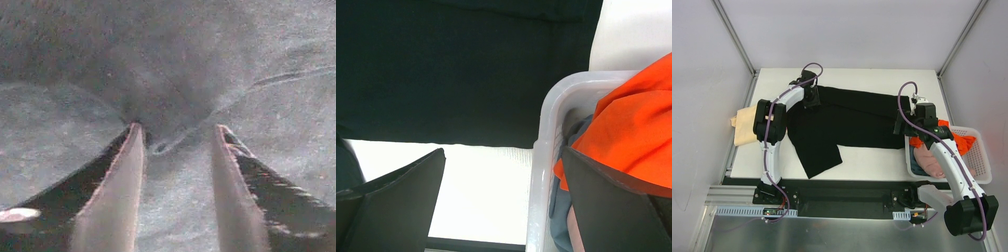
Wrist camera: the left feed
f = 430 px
depth check: the surface at (62, 80) vs the surface at (190, 181), which is farther
A: the surface at (190, 181)
B: the surface at (62, 80)
Answer:
A
How far back from the surface at (114, 224) is the black t-shirt at (156, 24) along the optical axis?
A: 0.025 m
B: 0.129 m
C: 0.075 m
D: 0.044 m
Answer:
D
Give the depth of the surface at (19, 208) relative to the camera.
A: 0.049 m
B: 0.081 m
Answer:
B
